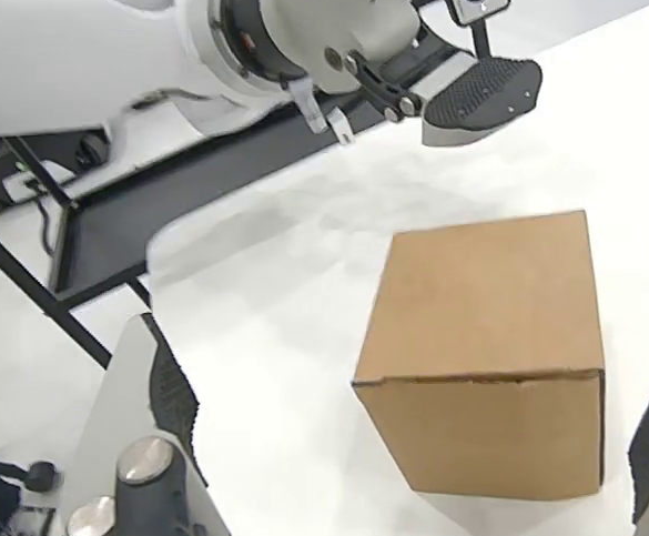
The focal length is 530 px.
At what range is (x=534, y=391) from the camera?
15.6 centimetres

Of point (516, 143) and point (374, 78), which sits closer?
point (374, 78)

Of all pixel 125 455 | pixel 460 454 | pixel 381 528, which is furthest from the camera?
pixel 381 528

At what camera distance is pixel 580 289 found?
0.16 meters

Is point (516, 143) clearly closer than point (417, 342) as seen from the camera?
No

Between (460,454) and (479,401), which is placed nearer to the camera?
(479,401)

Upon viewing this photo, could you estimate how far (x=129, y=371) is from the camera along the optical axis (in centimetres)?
11.1

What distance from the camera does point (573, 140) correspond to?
36.1 centimetres

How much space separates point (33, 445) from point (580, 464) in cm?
135.2

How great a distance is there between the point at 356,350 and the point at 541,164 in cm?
18.5

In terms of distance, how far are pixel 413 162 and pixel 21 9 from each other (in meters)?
0.25

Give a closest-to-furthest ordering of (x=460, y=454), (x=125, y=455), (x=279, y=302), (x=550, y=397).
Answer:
(x=125, y=455), (x=550, y=397), (x=460, y=454), (x=279, y=302)

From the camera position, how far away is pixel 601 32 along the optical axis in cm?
45.7

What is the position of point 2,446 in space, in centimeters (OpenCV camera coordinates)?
(-68.7, 39.0, 131.9)

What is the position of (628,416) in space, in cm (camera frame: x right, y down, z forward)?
(13.0, 6.8, 21.4)

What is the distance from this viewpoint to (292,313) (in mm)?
338

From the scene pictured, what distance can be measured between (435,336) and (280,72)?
0.19 meters

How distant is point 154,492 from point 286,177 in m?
0.38

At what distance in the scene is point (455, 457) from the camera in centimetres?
19.9

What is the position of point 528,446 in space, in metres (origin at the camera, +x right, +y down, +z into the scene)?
(0.070, 0.065, 0.181)

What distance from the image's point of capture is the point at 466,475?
0.21 m

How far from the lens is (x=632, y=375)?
0.23m

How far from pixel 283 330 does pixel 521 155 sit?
0.21m
